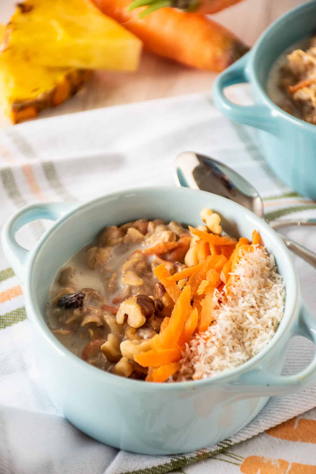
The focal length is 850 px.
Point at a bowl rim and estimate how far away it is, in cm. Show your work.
Position in the image: (133, 383)
Edge pixels: (25, 292), (300, 303)
Size in pixels = sqrt((300 - 25)**2 + (303 - 292)**2) = 275 px
Physical size ~ 11.7 cm
Distance from the camera = focal length * physical size / size in pixels = 850 * 11.7 / 275 = 36.2 cm
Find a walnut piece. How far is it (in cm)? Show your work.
Position in the image: (135, 310)
Edge pixels: (116, 321), (153, 301)
Size in pixels = sqrt((153 - 116)**2 + (321 - 301)**2) = 42 px
Physical size ~ 1.9 cm
Distance from the camera = focal length * physical size / size in pixels = 850 * 1.9 / 42 = 38.5 cm
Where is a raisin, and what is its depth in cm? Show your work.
Position in the image: (71, 300)
Edge pixels: (57, 304), (84, 297)
Size in pixels = sqrt((84 - 57)**2 + (304 - 297)**2) = 28 px
Physical size ~ 1.3 cm
Distance from the camera = focal length * physical size / size in pixels = 850 * 1.3 / 28 = 39.5 cm
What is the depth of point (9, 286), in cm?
45.9
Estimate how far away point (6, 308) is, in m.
0.446
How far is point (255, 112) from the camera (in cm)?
49.0
